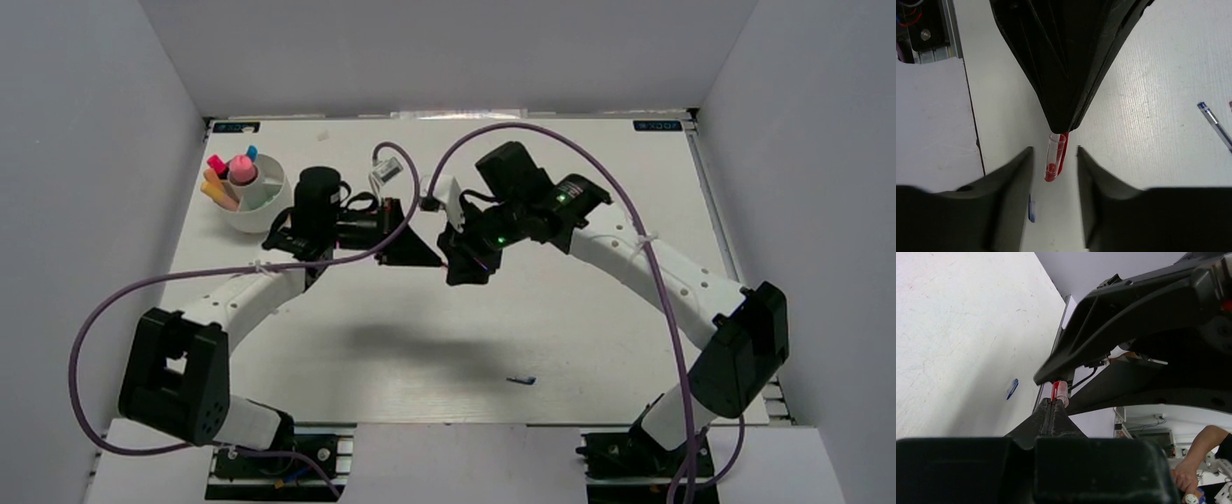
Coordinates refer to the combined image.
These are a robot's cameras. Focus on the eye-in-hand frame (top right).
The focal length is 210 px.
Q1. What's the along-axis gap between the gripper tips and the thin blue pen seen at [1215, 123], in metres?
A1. 0.122 m

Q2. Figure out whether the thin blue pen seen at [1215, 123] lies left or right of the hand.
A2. right

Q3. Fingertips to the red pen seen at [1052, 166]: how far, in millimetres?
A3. 15 mm

